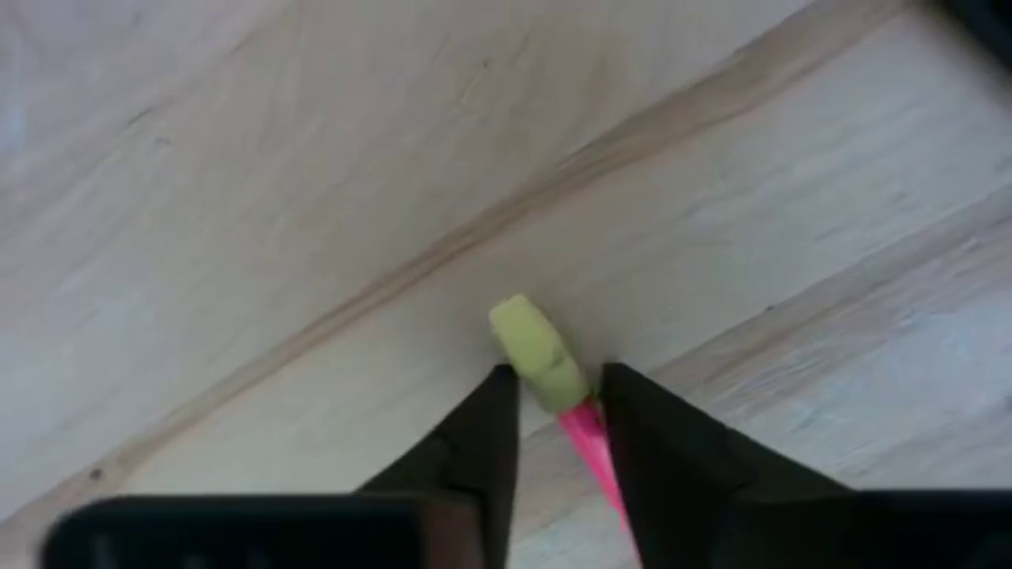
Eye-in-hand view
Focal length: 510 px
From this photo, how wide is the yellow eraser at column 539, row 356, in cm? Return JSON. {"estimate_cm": 1}
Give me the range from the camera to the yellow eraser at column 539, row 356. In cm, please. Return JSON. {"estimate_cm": 10}
